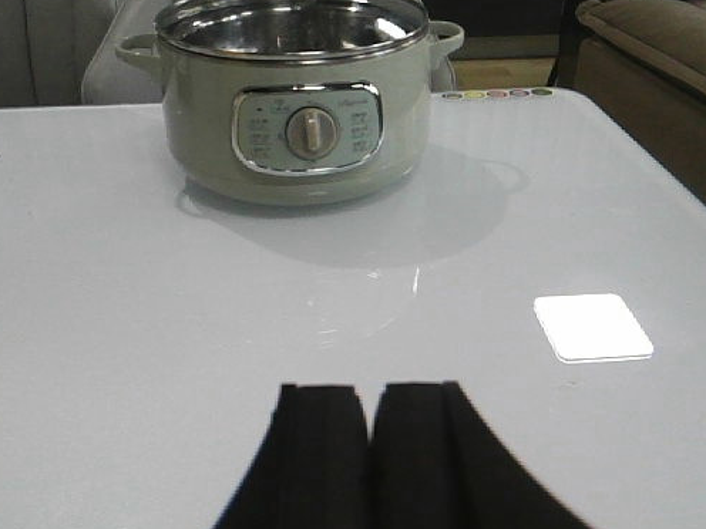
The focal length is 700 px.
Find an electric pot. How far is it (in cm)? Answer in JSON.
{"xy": [292, 77], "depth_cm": 52.9}
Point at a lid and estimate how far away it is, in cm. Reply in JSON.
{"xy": [296, 14], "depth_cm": 60.3}
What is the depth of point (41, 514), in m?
0.351
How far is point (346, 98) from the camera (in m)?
0.542
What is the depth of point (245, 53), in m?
0.526
